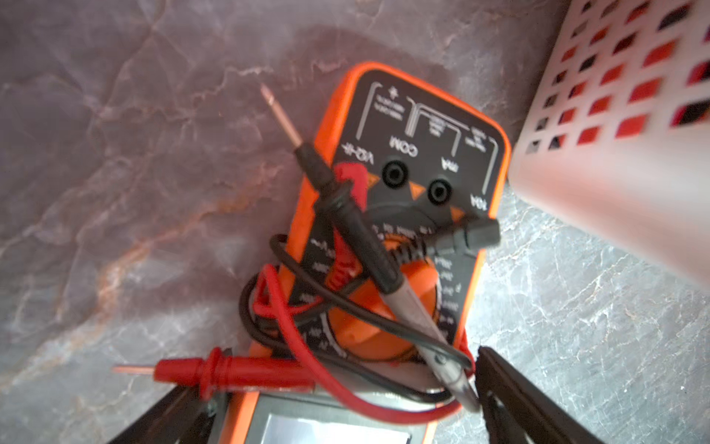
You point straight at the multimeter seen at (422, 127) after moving 25 mm right and 76 mm up.
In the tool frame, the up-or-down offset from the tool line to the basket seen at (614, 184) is 62 mm up.
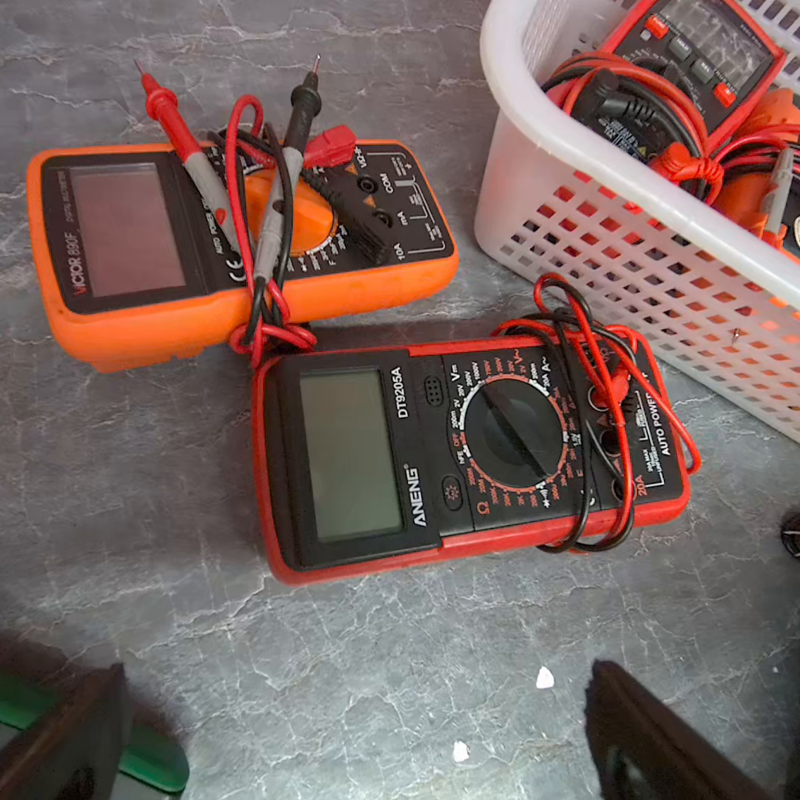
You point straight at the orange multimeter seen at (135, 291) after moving 78 mm left and 50 mm up.
